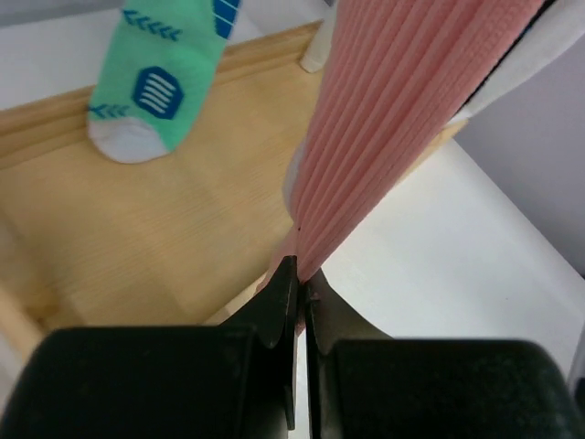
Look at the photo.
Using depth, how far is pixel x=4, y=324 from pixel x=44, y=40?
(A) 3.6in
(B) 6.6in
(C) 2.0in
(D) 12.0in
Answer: (D) 12.0in
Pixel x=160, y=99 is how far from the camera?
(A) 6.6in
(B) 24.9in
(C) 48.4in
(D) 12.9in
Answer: (D) 12.9in
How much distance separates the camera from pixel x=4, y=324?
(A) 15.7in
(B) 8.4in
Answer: (B) 8.4in
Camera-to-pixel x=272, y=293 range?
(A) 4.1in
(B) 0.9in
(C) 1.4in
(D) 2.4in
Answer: (A) 4.1in
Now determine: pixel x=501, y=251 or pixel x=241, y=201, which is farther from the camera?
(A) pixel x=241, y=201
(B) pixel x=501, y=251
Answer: (B) pixel x=501, y=251
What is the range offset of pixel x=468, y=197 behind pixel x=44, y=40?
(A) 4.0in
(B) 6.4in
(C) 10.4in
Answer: (B) 6.4in
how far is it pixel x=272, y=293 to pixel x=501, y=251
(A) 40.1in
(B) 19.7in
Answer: (B) 19.7in
